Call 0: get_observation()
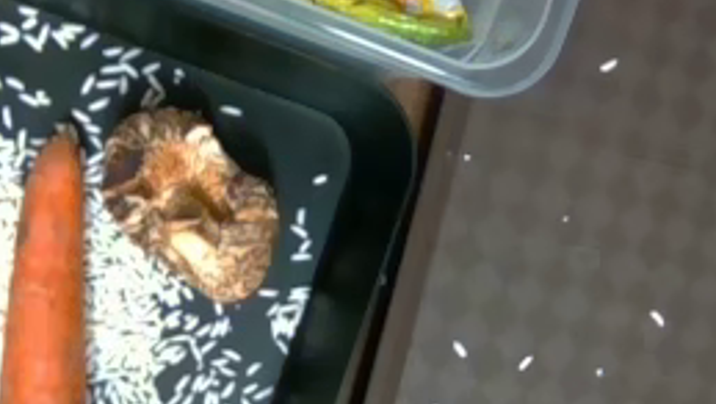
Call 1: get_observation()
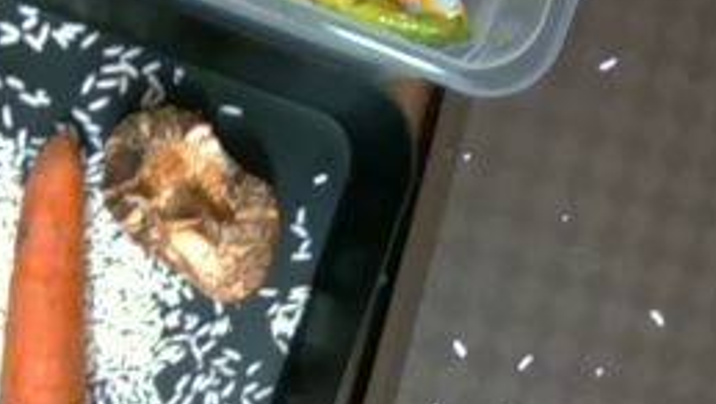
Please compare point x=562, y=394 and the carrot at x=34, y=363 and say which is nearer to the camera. the carrot at x=34, y=363
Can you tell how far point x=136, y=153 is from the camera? roughly 10.6 inches
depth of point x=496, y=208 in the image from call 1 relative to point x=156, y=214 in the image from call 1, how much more roughly 1.7 inches
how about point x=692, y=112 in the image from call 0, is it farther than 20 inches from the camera no
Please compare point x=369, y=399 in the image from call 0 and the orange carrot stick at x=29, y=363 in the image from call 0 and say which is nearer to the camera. the orange carrot stick at x=29, y=363 in the image from call 0
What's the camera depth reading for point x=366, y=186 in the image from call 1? roughly 11.7 inches
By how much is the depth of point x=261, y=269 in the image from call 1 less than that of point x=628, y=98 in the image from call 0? 2.0 inches
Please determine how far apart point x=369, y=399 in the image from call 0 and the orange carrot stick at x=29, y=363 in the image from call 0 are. roughly 4.4 inches
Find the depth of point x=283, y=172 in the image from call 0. roughly 11.7 inches
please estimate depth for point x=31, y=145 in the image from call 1 roughly 11.0 inches
